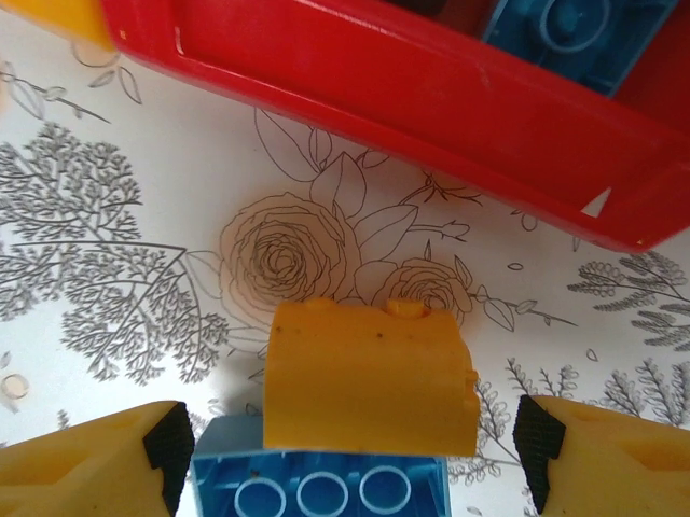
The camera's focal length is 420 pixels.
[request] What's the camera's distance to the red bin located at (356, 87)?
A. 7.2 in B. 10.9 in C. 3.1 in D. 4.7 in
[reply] C
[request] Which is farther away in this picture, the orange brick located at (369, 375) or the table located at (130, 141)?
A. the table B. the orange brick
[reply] A
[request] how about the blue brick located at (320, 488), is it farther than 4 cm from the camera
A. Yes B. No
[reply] A
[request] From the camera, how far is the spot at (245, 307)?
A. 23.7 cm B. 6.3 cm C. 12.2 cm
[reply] C
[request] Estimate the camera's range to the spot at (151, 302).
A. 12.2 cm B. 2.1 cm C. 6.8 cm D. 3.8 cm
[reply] A
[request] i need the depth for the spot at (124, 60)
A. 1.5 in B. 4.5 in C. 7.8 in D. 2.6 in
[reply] B
